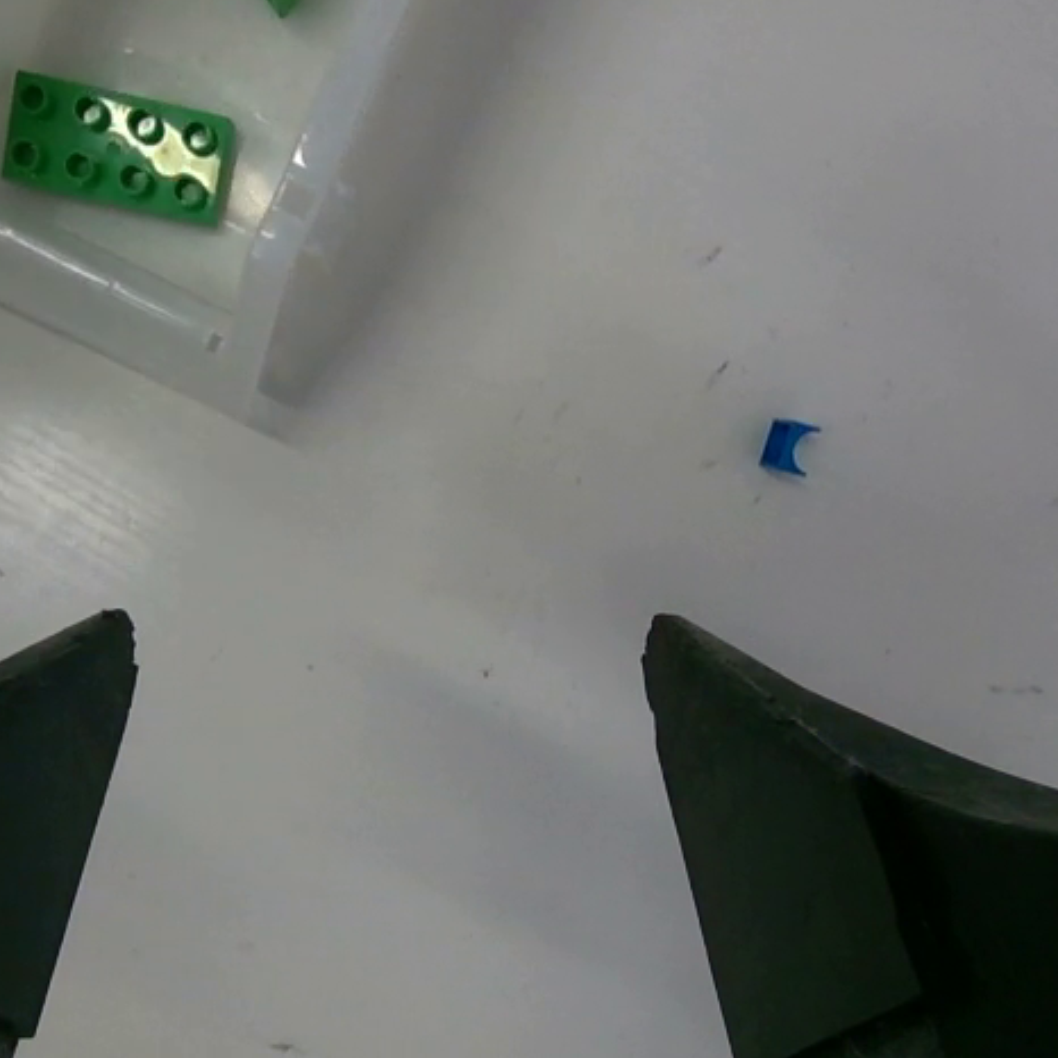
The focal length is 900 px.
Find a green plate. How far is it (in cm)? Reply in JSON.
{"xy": [119, 146], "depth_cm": 26.1}
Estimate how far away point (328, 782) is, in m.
0.304
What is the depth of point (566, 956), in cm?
31.4
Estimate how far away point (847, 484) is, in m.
0.289
